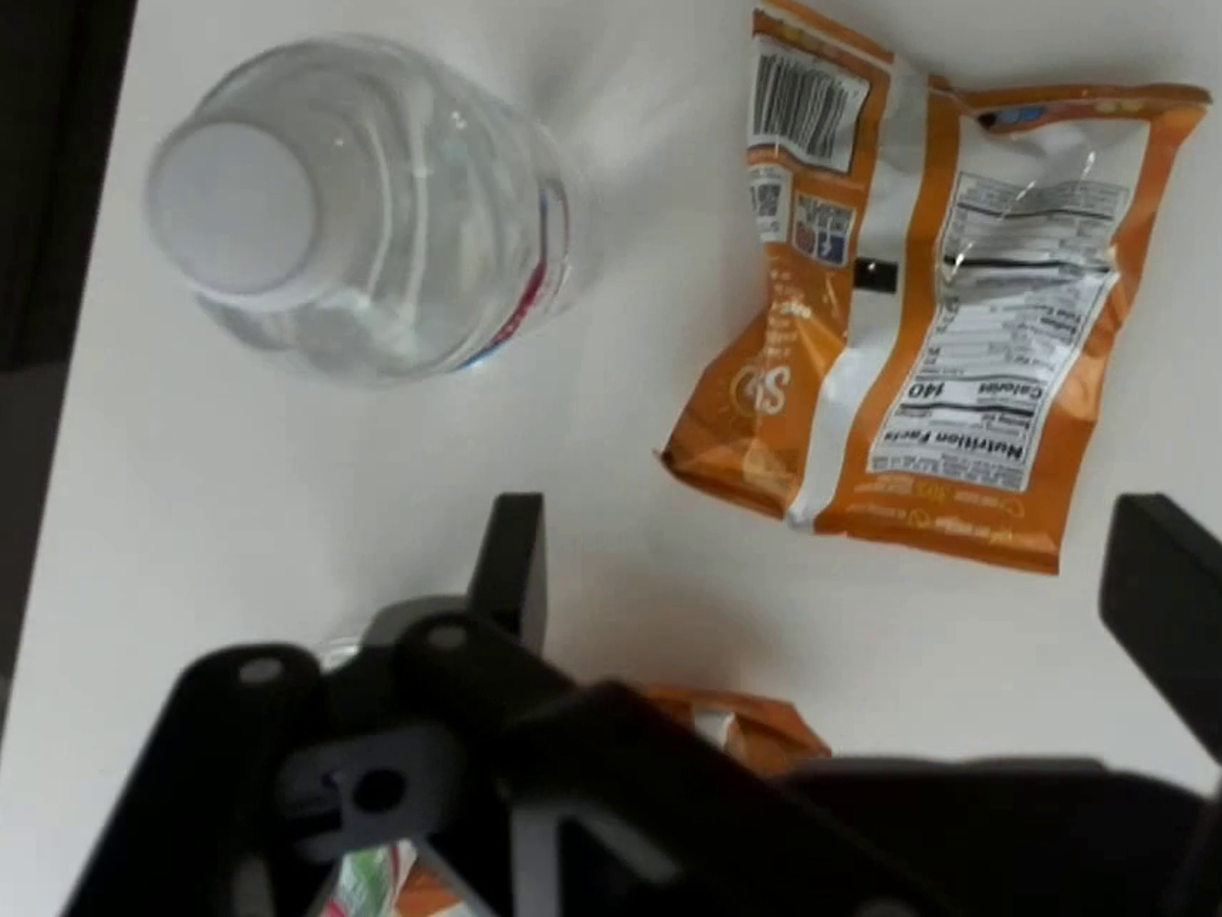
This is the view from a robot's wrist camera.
Q1. From the camera's view, which side of the bottle at (371, 204) faces away from the orange-brown packet at (749, 722), right or left, so a sideways reach there won't hit the orange-brown packet at (749, 722)?
a) left
b) right
A1. a

Q2. With +z pointing forward from the camera, does the white cap at (232, 196) have the lesser z coordinate compared with the orange-brown packet at (749, 722)?
a) no
b) yes
A2. b

Q3. To switch this shot from landscape to portrait, suppose you rotate it a quarter turn to the right, clockwise. Would the bottle at (371, 204) then sit below or above the orange-brown packet at (749, 722)?
a) above
b) below
A3. a

Q4. If fog creeps into the image from the bottom edge, which of the bottle at (371, 204) or the orange-brown packet at (749, 722) is swallowed first?
a) the orange-brown packet
b) the bottle
A4. a

Q5. If the white cap at (232, 196) were shoved to the right across the picture, would it head toward the middle or the edge?
a) the middle
b) the edge
A5. a

